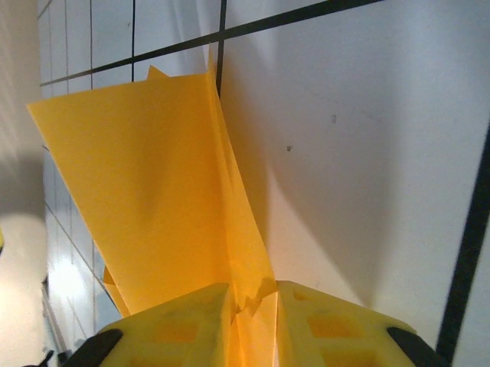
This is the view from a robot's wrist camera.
Which half of the photo, left or right, would you crop off to get rid of the part of the paper at column 142, row 152? left
If a hook dragged the tile at column 111, row 14 horizontally until it lined up with the picture's centre, would it move right or left? right
Hit the paper at column 142, row 152 from its right side, as seen in the image: would it move toward the picture's middle? no
